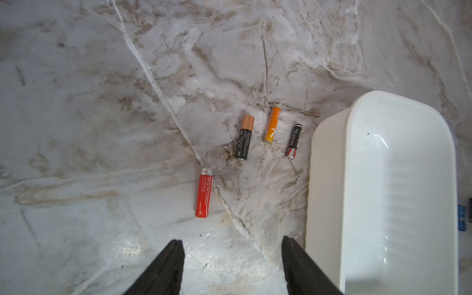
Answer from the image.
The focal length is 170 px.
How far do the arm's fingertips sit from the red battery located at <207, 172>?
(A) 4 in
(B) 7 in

A

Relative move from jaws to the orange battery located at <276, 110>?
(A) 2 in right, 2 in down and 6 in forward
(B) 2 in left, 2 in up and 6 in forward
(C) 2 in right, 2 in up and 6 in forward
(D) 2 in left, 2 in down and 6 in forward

C

